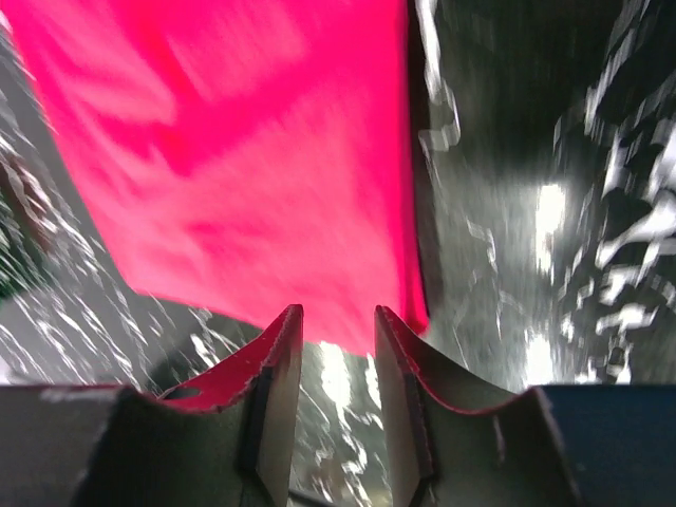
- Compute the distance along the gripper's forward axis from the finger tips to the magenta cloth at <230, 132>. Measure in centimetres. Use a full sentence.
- The magenta cloth at <230, 132> lies ahead of the gripper tips, along the gripper axis, by 9.6 centimetres.
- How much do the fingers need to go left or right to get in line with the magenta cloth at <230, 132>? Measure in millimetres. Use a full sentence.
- The off-center distance of the magenta cloth at <230, 132> from the gripper centerline is 52 millimetres to the left.
